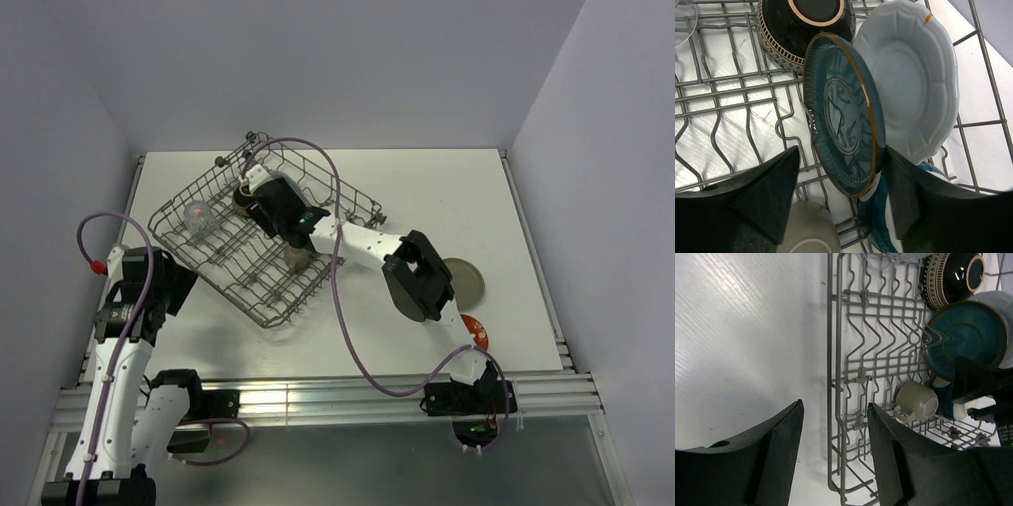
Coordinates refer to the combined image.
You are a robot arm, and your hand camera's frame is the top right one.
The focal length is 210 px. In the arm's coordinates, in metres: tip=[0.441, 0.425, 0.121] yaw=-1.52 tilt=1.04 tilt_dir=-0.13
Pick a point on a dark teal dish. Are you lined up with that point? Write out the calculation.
Dark teal dish: at (844, 131)
Going straight down, the gripper lands at: (822, 152)
Gap right in the image ≈ 0.013 m
Gap up in the image ≈ 0.017 m
Image right, in the arm's axes = (cos(yaw), sin(yaw)) = (cos(-1.52), sin(-1.52)) = (0.051, -0.999)
Image up, in the arm's axes = (-sin(yaw), cos(yaw)) = (0.999, 0.051)
Move = gap right · image right + gap up · image up = 0.013 · (0.051, -0.999) + 0.017 · (0.999, 0.051) = (0.018, -0.012) m
Target = tip + move = (0.441, 0.425) + (0.018, -0.012) = (0.459, 0.413) m
Length of the move = √(0.018² + (-0.012)²) = 0.022 m
Lined up (within 0.02 m)? 0.022 ≥ 0.02, so no
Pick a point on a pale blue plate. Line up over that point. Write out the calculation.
Pale blue plate: at (912, 79)
Going straight down, the gripper lands at: (822, 152)
Gap right in the image ≈ 0.064 m
Gap up in the image ≈ 0.062 m
Image right, in the arm's axes = (cos(yaw), sin(yaw)) = (cos(-1.52), sin(-1.52)) = (0.051, -0.999)
Image up, in the arm's axes = (-sin(yaw), cos(yaw)) = (0.999, 0.051)
Move = gap right · image right + gap up · image up = 0.064 · (0.051, -0.999) + 0.062 · (0.999, 0.051) = (0.065, -0.061) m
Target = tip + move = (0.441, 0.425) + (0.065, -0.061) = (0.506, 0.364) m
Length of the move = √(0.065² + (-0.061)²) = 0.089 m
Lined up to begin with (within 0.02 m)? 0.089 ≥ 0.02, so no
